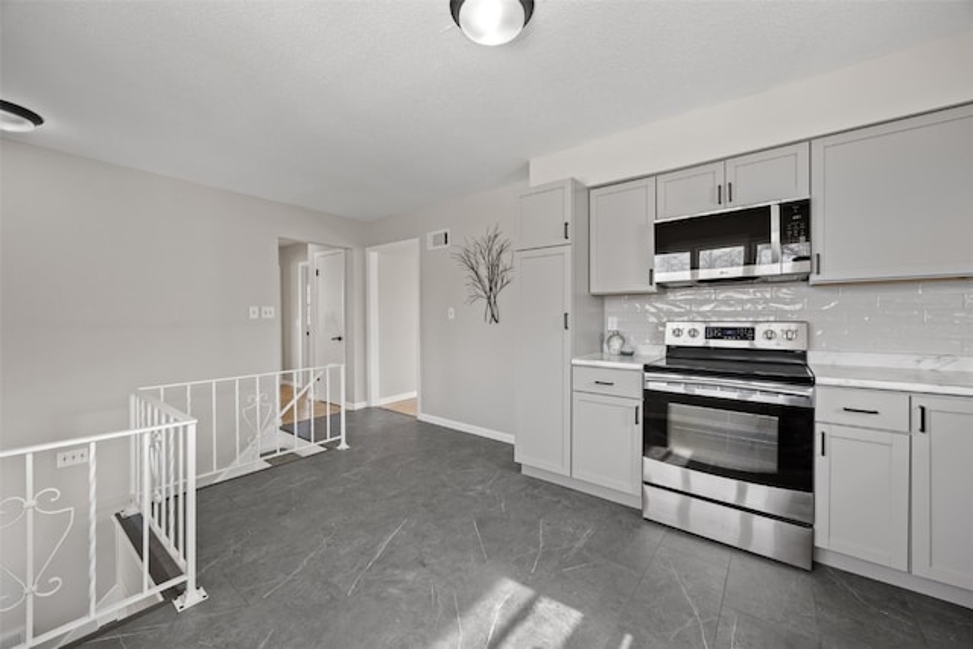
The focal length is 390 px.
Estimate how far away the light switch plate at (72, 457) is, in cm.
295.5
